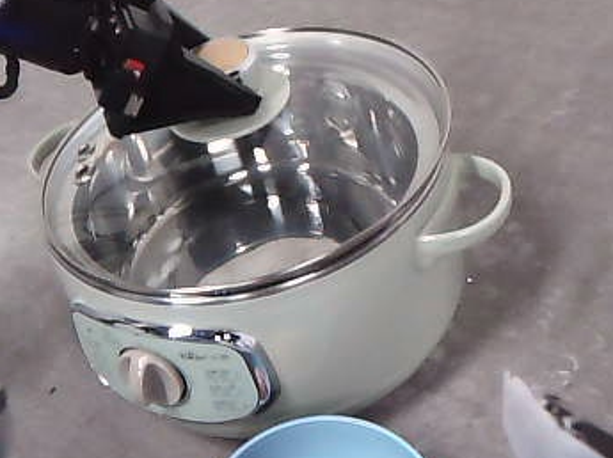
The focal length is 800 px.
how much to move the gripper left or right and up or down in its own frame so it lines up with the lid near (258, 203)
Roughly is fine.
left: 1 cm and down: 10 cm
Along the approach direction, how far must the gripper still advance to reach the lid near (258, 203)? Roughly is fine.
43 cm
